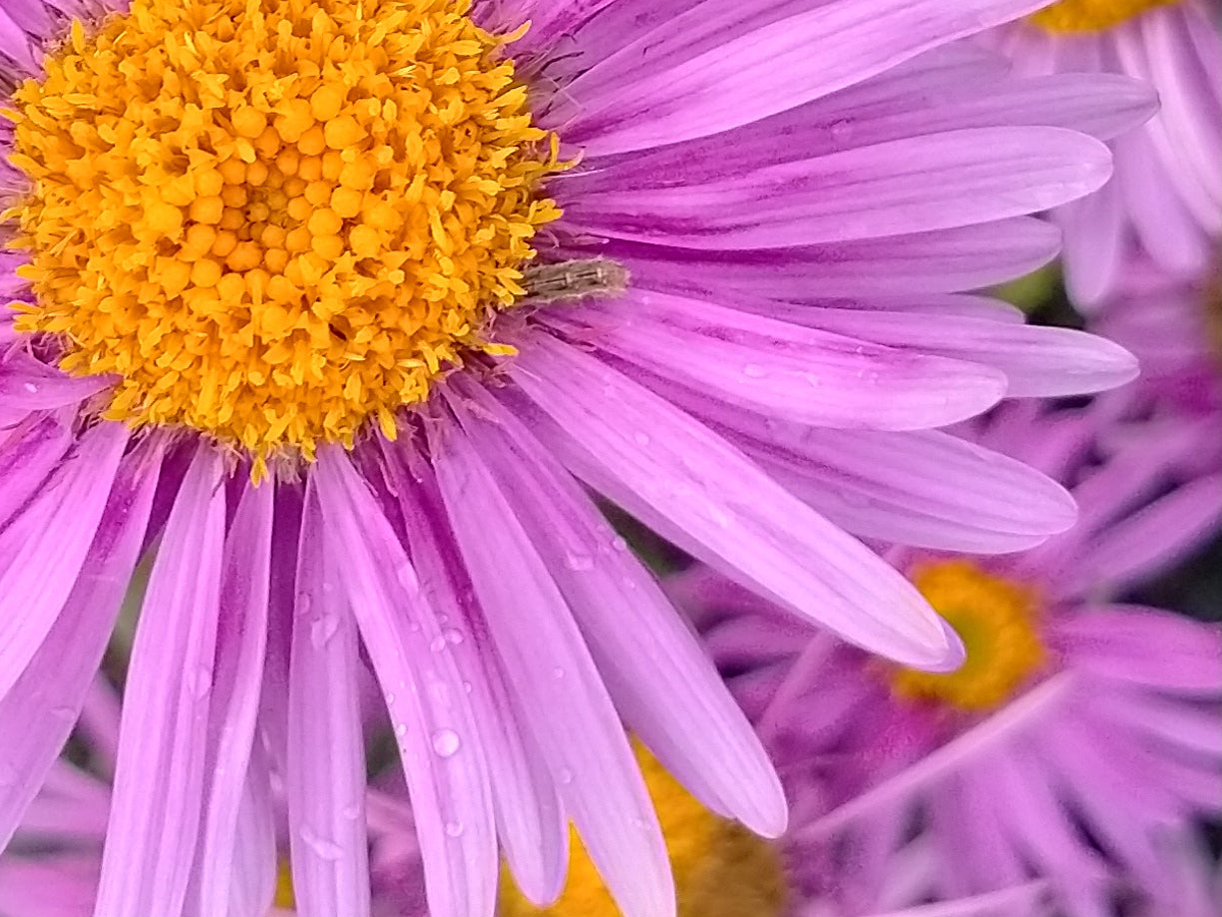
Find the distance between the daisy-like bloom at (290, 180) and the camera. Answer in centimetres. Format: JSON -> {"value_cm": 10.0}
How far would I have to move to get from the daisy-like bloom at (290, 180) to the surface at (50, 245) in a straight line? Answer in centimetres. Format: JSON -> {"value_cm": 0.7}
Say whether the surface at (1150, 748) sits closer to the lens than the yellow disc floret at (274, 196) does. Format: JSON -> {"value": false}
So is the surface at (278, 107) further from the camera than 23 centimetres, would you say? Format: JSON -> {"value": false}
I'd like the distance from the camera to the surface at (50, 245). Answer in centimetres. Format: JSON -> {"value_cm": 10.2}
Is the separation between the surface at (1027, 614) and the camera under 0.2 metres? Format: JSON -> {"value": true}
